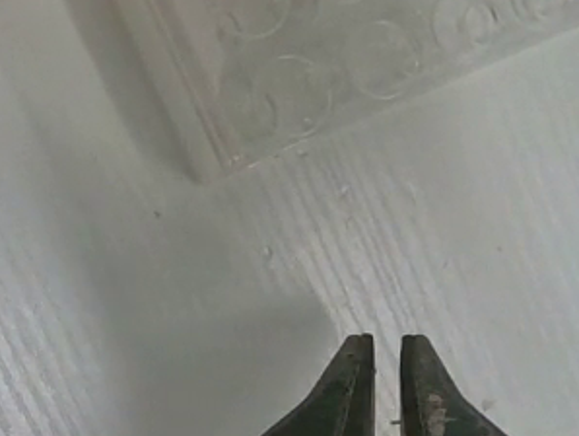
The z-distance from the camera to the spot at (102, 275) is 16.4 centimetres.
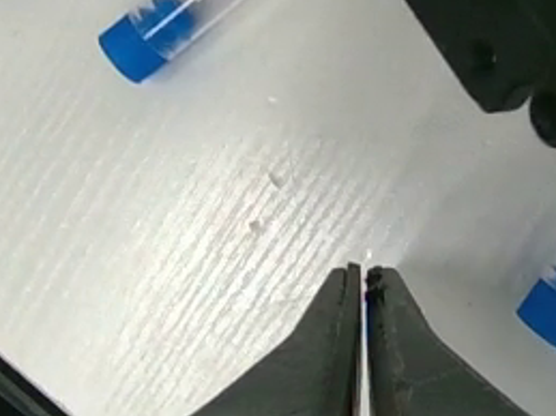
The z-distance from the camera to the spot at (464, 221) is 15.9 centimetres.
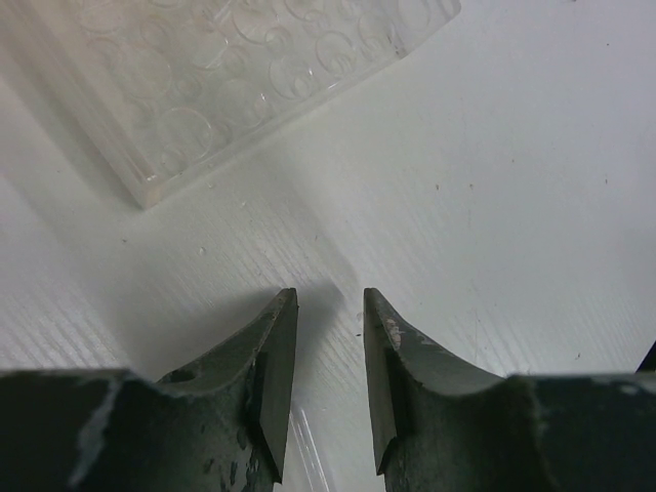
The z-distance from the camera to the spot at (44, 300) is 12.0 centimetres.
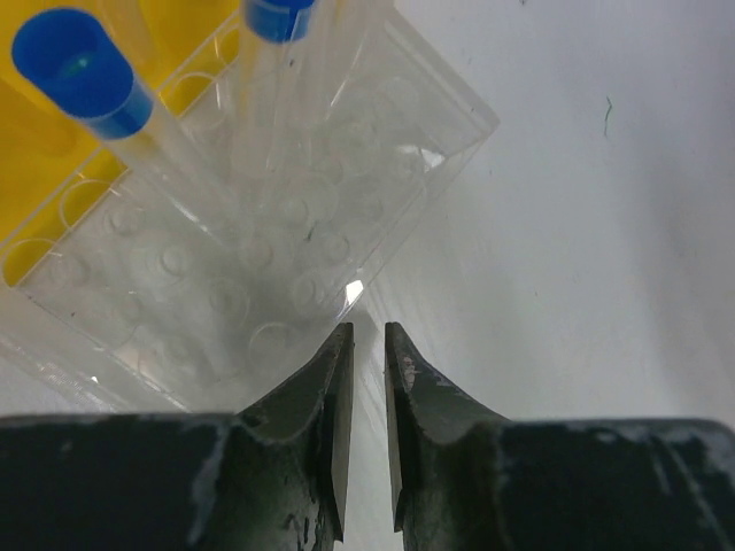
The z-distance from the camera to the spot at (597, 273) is 18.6 centimetres.
